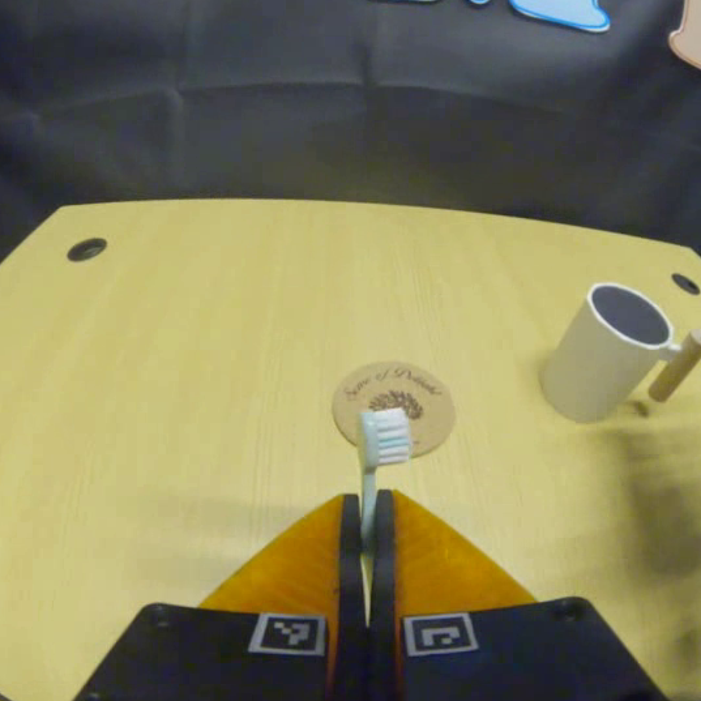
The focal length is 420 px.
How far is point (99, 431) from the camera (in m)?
0.28
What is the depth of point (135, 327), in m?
0.38
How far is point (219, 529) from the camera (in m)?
0.24
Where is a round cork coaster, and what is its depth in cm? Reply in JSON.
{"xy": [387, 385], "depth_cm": 34.6}
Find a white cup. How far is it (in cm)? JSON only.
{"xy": [619, 336], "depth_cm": 27.9}
